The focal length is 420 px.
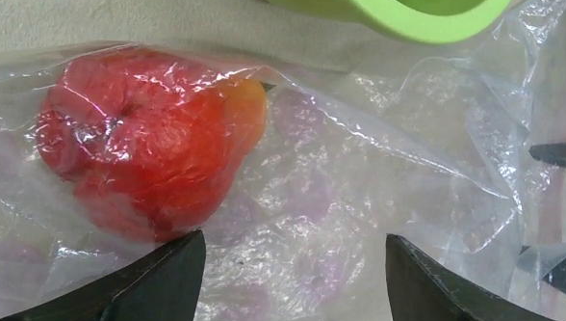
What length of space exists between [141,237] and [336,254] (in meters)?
0.114

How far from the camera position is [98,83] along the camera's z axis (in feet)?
0.392

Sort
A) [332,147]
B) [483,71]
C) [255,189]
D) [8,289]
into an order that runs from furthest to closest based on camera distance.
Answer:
[483,71] → [332,147] → [255,189] → [8,289]

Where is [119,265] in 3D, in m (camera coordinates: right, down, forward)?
(-0.060, 0.039, 0.157)

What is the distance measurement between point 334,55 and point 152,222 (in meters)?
0.125

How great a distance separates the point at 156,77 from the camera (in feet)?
0.398

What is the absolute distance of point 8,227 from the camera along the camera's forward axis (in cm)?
14.1

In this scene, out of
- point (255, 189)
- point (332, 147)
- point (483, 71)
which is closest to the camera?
point (255, 189)

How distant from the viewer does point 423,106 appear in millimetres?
240

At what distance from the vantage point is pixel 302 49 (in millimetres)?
195

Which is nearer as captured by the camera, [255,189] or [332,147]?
[255,189]

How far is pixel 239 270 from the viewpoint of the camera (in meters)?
0.186

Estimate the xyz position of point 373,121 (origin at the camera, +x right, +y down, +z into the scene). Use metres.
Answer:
(0.048, -0.020, 0.219)

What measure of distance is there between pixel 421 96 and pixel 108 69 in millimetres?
176

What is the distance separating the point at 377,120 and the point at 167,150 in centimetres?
13.5

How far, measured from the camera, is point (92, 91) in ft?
0.390

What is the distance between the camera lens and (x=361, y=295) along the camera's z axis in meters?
0.225

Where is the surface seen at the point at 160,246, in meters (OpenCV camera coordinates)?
(-0.038, 0.027, 0.131)

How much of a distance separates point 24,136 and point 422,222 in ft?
0.656

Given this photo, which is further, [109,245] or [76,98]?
[109,245]

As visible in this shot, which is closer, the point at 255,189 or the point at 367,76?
the point at 255,189

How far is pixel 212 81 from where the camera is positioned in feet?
0.419

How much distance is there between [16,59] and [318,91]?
0.389 ft
